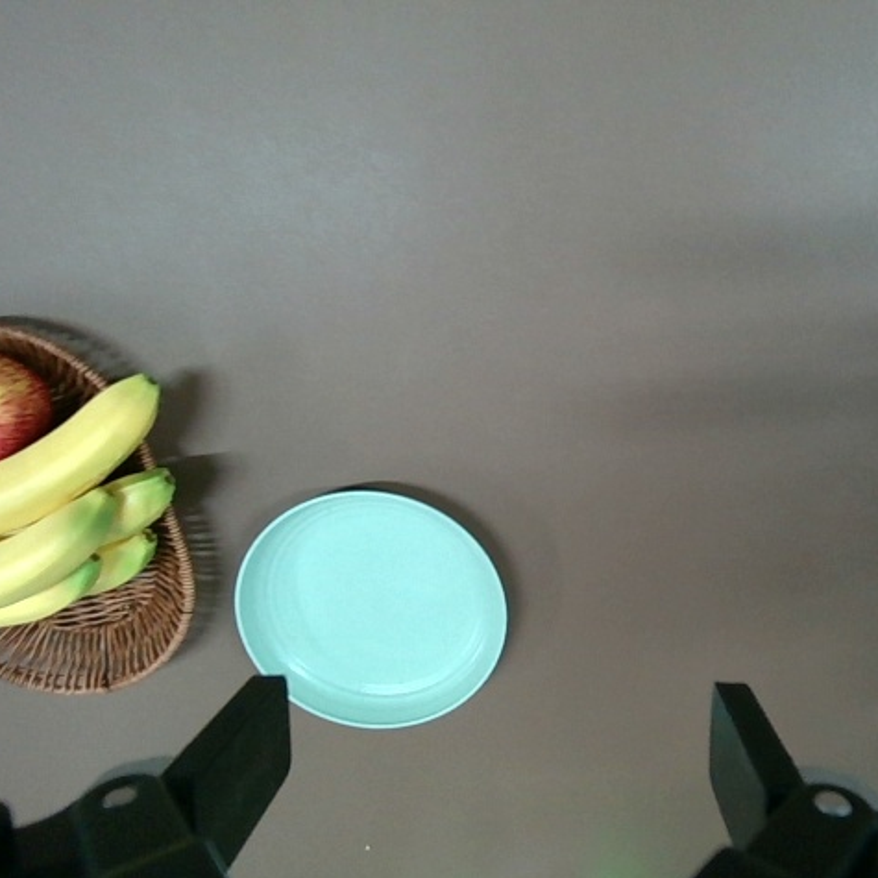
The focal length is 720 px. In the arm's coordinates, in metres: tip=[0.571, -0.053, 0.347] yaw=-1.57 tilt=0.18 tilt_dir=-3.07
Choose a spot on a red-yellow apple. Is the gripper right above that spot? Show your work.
Red-yellow apple: pixel (0, 405)
Where the gripper would land: (525, 405)
Gap right in the picture ≈ -0.315 m
Gap up in the picture ≈ 0.021 m
Picture right, in the arm's axes = (cos(yaw), sin(yaw)) = (cos(-1.57), sin(-1.57)) = (0.001, -1.000)
Picture up, in the arm's axes = (-sin(yaw), cos(yaw)) = (1.000, 0.001)
Move = gap right × picture right + gap up × picture up = -0.315 × (0.001, -1.000) + 0.021 × (1.000, 0.001) = (0.021, 0.315) m
Goal = tip + move = (0.571, -0.053) + (0.021, 0.315) = (0.592, 0.262) m
Length of the move = √(0.021² + 0.315²) = 0.316 m
Lined up (within 0.02 m)? 0.316 ≥ 0.02, so no
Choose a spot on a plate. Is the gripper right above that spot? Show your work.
Plate: pixel (366, 599)
Where the gripper would land: (525, 405)
Gap right in the picture ≈ -0.124 m
Gap up in the picture ≈ -0.148 m
Picture right, in the arm's axes = (cos(yaw), sin(yaw)) = (cos(-1.57), sin(-1.57)) = (0.001, -1.000)
Picture up, in the arm's axes = (-sin(yaw), cos(yaw)) = (1.000, 0.001)
Move = gap right × picture right + gap up × picture up = -0.124 × (0.001, -1.000) + (-0.148) × (1.000, 0.001) = (-0.148, 0.124) m
Goal = tip + move = (0.571, -0.053) + (-0.148, 0.124) = (0.423, 0.071) m
Length of the move = √((-0.148)² + 0.124²) = 0.193 m
Lined up (within 0.02 m)? 0.193 ≥ 0.02, so no
